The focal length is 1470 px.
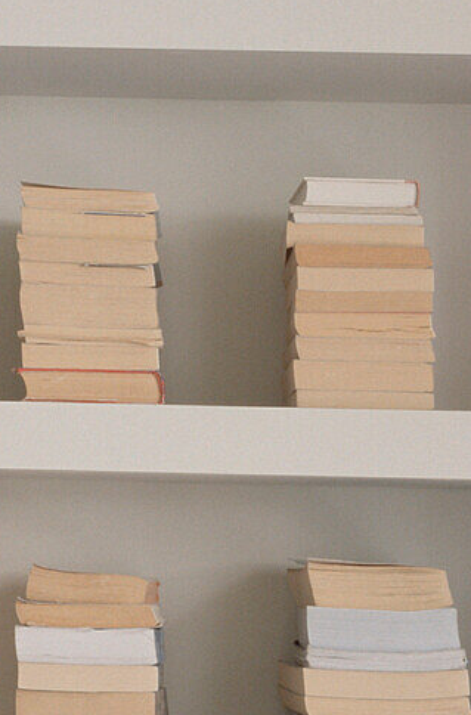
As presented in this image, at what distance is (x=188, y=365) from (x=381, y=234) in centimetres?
33

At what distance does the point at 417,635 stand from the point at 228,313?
509mm

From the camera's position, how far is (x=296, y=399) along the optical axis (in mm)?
1701

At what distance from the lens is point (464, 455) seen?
1652 millimetres

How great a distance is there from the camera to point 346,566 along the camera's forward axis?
1665 millimetres

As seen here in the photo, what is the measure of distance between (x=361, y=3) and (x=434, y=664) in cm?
76

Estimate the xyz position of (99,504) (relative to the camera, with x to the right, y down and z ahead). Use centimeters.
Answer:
(-17, 19, 187)

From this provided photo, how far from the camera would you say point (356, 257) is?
170 centimetres

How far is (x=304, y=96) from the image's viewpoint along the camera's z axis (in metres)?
1.93

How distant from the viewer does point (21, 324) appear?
1.85 m

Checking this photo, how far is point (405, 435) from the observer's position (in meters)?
1.65

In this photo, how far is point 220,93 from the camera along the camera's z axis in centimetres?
192

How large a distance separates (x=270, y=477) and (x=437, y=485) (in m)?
0.23

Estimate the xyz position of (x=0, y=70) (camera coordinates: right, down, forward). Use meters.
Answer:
(-0.29, -0.35, 1.82)

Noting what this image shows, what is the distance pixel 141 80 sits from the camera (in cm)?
185

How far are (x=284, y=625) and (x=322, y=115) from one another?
663 millimetres

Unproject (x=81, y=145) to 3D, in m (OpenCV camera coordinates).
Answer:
(-0.20, -0.27, 1.94)

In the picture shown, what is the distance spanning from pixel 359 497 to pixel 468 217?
0.39 metres
